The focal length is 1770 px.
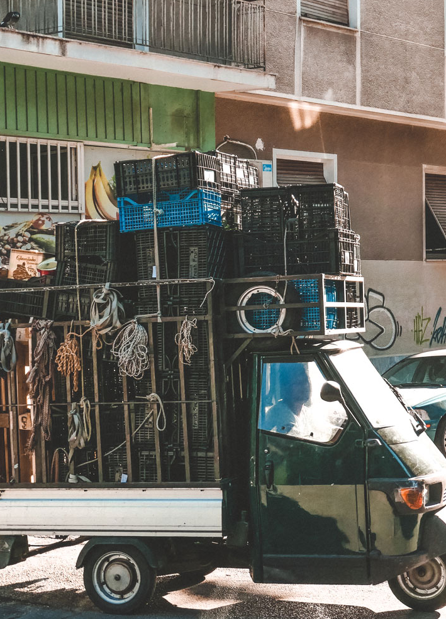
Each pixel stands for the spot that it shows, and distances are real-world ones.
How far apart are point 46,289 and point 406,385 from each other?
40.0 feet

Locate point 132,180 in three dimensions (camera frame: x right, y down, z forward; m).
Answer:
(-0.65, -0.93, 12.71)

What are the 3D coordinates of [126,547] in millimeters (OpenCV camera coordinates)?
(-612, 1511, 11231)

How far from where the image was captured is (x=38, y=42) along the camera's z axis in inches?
927

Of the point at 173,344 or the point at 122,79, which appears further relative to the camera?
the point at 122,79

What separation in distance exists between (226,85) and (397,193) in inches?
278

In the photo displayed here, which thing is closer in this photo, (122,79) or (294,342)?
(294,342)

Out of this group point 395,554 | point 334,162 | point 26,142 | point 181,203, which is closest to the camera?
point 395,554

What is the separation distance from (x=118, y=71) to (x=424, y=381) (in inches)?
255

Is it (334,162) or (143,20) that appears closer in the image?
(143,20)

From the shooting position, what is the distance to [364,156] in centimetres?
3302

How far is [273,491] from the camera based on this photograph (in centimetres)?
1071

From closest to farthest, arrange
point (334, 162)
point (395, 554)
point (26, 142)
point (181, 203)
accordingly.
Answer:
point (395, 554) < point (181, 203) < point (26, 142) < point (334, 162)

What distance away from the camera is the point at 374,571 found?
1030cm

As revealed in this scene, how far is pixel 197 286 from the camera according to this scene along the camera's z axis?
11596 millimetres

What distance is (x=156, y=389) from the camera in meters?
11.6

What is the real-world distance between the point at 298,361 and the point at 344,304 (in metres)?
0.79

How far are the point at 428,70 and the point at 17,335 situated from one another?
2270 cm

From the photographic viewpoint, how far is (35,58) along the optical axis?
79.2 feet

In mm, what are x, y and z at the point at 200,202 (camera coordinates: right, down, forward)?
(-149, -725, 12000)

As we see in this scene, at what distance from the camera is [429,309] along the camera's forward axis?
34.8 m

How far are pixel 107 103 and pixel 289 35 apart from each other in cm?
471

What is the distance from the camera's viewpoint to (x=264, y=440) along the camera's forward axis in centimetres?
1083
